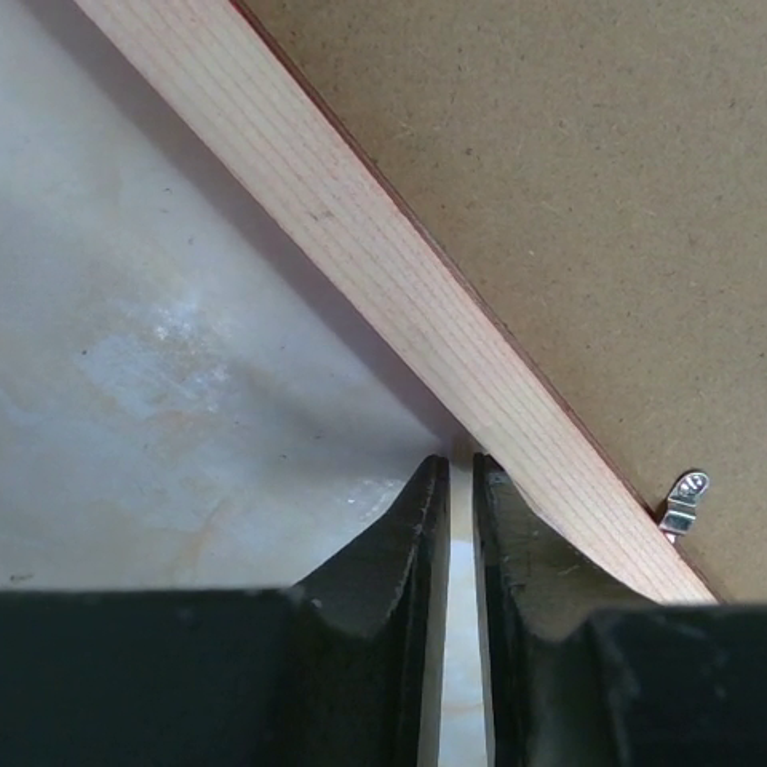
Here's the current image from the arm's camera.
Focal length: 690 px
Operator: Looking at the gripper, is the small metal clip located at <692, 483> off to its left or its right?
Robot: Right.
